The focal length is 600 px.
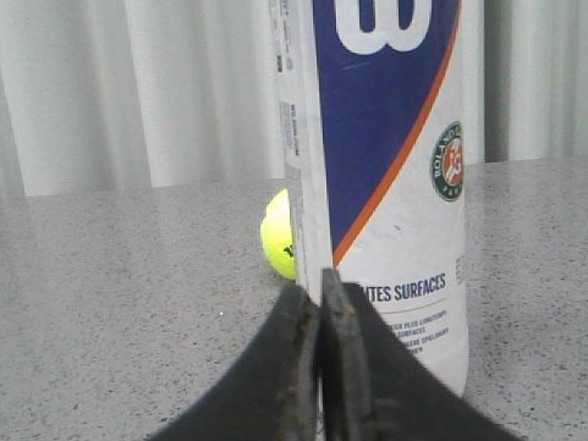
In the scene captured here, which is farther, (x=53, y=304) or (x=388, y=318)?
(x=53, y=304)

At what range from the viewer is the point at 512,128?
66.4 centimetres

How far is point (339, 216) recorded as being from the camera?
0.728 ft

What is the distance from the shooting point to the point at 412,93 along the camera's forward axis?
0.672 ft

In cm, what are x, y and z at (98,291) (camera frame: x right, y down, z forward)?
(-13.7, 4.9, 43.1)

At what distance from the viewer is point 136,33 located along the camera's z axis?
2.063 ft

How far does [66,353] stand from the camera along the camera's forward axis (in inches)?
13.93

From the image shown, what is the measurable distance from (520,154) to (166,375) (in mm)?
499

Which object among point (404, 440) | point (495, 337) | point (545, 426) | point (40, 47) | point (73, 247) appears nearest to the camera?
point (404, 440)

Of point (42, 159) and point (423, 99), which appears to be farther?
point (42, 159)

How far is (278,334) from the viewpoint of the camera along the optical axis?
0.10 meters

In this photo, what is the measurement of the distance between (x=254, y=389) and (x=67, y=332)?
1.081 feet

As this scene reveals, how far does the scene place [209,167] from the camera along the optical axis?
0.70 meters

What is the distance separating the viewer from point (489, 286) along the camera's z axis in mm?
378

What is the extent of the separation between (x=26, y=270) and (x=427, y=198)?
1.222 ft

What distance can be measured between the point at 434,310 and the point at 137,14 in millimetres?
509

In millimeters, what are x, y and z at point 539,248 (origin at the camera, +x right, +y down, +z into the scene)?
(175, 20, 425)

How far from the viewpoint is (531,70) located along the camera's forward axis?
2.081ft

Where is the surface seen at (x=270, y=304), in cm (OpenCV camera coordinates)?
(-1.5, 5.3, 38.4)

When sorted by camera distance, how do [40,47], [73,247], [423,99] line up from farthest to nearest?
[40,47] > [73,247] > [423,99]

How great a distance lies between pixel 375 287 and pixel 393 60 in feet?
0.28

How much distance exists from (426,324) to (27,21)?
56.9cm

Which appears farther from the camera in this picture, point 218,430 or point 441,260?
point 441,260
